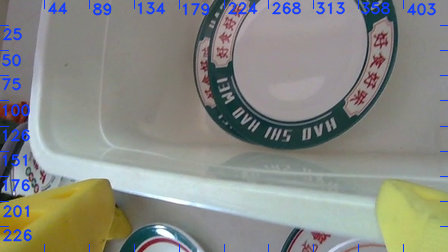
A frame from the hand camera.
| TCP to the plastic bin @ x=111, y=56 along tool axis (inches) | 7 |
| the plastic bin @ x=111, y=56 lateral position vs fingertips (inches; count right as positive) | -5 |
